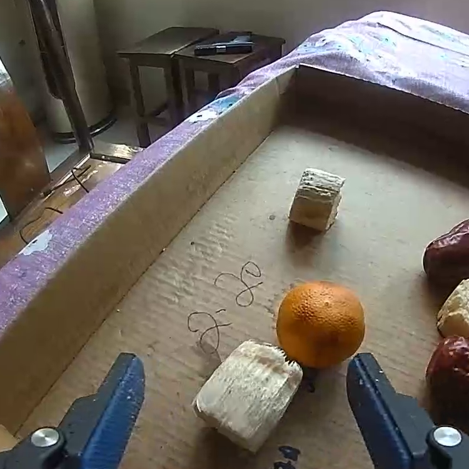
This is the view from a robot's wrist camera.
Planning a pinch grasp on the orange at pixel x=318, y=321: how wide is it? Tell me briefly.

Looks like 1.3 inches.

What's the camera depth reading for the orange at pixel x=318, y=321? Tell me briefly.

Close to 5.1 inches.

